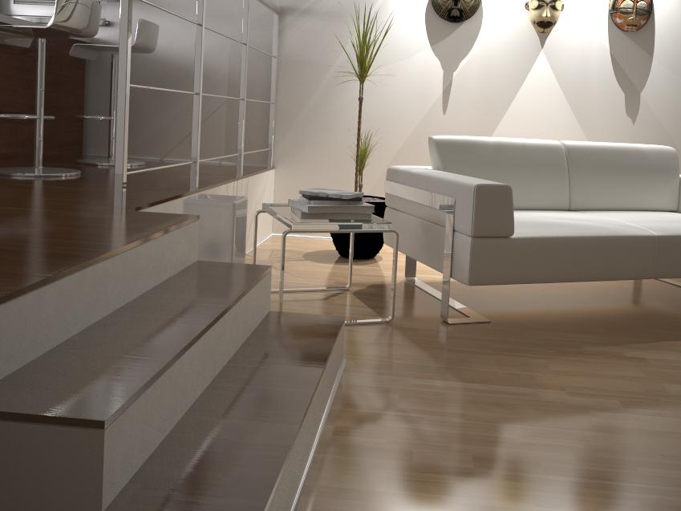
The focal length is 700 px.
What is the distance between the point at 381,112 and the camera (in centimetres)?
445

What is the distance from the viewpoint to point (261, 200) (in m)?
4.30

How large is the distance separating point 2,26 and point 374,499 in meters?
2.73

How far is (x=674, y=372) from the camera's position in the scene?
2407 millimetres

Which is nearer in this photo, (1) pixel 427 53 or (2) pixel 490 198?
(2) pixel 490 198

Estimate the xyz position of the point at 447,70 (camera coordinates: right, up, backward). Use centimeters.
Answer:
(68, 118, -435)

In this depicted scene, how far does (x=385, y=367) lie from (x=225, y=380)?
2.34ft

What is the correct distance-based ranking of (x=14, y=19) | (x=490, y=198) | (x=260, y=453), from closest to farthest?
(x=260, y=453)
(x=490, y=198)
(x=14, y=19)

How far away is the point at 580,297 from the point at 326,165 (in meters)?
1.88

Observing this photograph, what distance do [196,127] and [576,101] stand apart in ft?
8.16

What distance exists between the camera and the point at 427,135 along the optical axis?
4447mm

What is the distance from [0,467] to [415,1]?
379 cm

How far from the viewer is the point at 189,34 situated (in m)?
4.51

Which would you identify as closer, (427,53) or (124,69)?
(124,69)

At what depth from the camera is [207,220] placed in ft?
8.30

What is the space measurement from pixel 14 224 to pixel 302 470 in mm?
1068

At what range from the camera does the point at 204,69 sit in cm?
454

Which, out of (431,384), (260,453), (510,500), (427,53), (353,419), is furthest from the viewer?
(427,53)

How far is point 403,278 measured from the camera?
142 inches

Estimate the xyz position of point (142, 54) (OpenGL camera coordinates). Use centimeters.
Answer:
(-132, 133, -457)

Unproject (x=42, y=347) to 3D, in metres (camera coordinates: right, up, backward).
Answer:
(-0.59, -0.18, -1.44)

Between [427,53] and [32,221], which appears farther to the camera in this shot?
[427,53]

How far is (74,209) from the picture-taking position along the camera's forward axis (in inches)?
91.5
